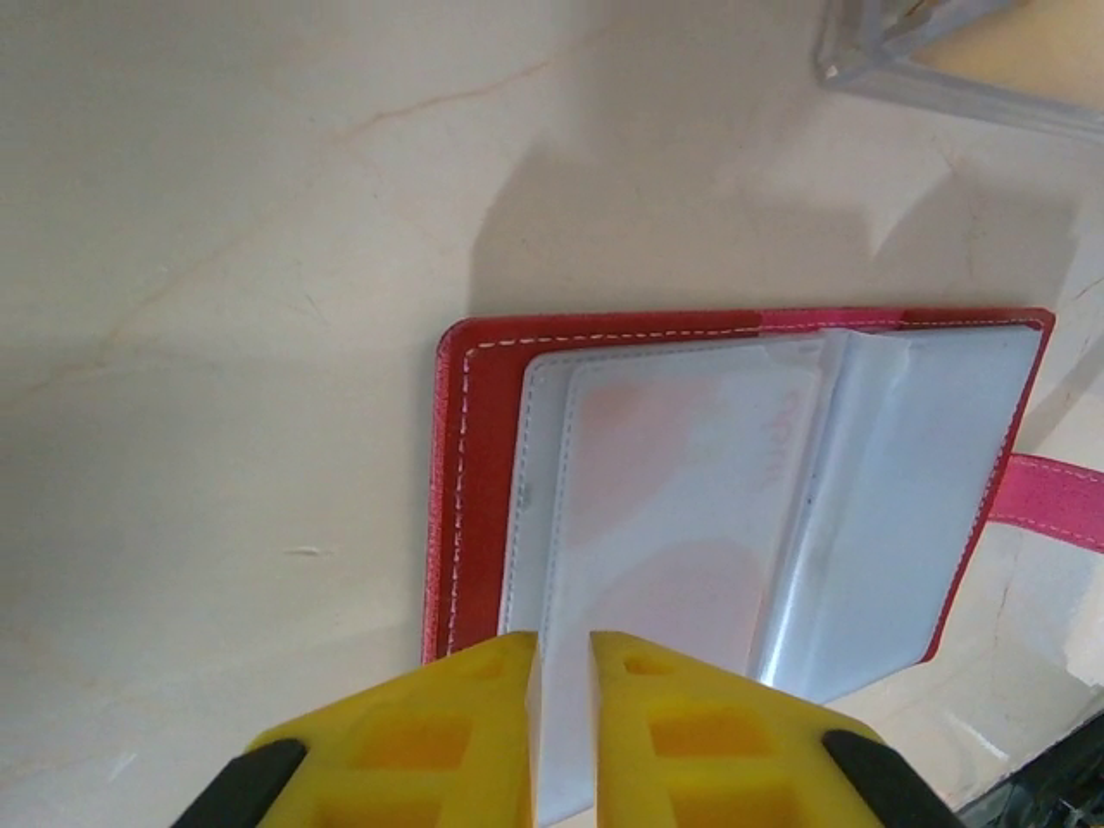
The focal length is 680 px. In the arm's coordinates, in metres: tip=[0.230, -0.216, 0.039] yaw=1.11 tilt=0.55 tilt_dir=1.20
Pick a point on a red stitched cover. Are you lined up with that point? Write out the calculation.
Red stitched cover: pixel (485, 354)
Spot straight below the gripper: (507, 598)
Offset right in the image ≈ -0.001 m
Offset up in the image ≈ 0.040 m
Image right, in the arm's axes = (cos(yaw), sin(yaw)) = (cos(1.11), sin(1.11)) = (0.445, 0.896)
Image up, in the arm's axes = (-sin(yaw), cos(yaw)) = (-0.896, 0.445)
Move = offset right × image right + offset up × image up = -0.001 × (0.445, 0.896) + 0.040 × (-0.896, 0.445) = (-0.036, 0.017) m
Goal = tip + move = (0.230, -0.216) + (-0.036, 0.017) = (0.194, -0.199) m
Length of the move = √((-0.036)² + 0.017²) = 0.040 m
Lined up (within 0.02 m)? 0.040 ≥ 0.02, so no
